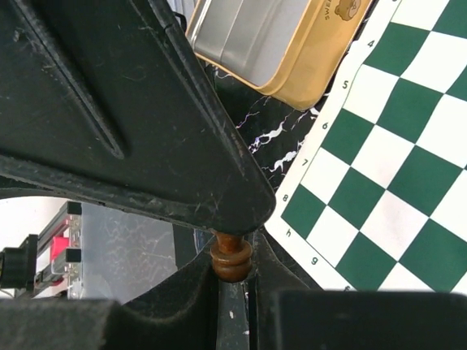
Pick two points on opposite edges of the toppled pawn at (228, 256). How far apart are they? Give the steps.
Actual span ≈ 1.1 cm
Edges: (212, 256), (250, 258)
Apparent span = √((250 − 212)² + (258 − 256)²) = 38 px
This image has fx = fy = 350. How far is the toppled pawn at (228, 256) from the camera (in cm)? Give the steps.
Depth = focal length × actual span / apparent span = 350 × 1.1 / 38 = 10.1 cm
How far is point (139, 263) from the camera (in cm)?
53.3
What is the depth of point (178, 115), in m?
0.078
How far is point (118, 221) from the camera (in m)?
0.616
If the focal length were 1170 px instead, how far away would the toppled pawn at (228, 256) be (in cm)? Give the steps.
Depth = focal length × actual span / apparent span = 1170 × 1.1 / 38 = 33.9 cm
